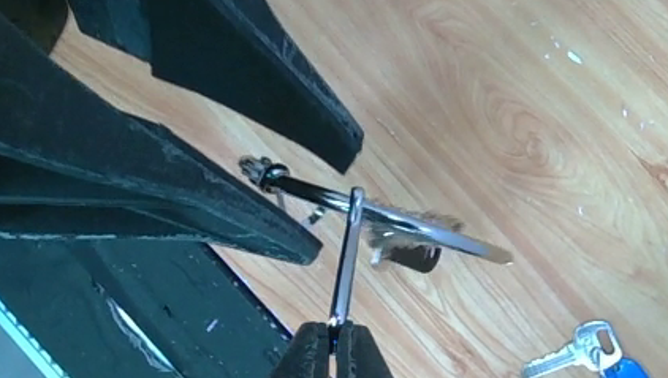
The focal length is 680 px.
**I'm checking: the spot at (x=588, y=120) further than 80 cm from the camera? Return a boolean.**
False

**I'm checking: the plain silver key @ (x=580, y=351) further than 90 cm from the camera? Return a boolean.**
False

**I'm checking: the spot at (x=83, y=298) further than 20 cm from the camera? Return a boolean.**
True

**I'm checking: the spot at (x=447, y=51) further than 70 cm from the camera? Return a boolean.**
False

